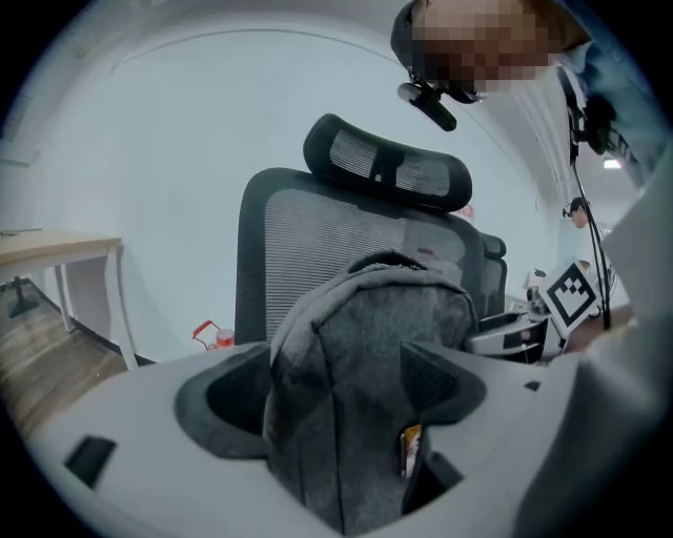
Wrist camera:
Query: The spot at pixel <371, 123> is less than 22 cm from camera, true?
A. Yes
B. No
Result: B
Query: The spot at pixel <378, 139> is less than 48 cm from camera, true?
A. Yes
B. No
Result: A
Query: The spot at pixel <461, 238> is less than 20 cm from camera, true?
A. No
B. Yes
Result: A
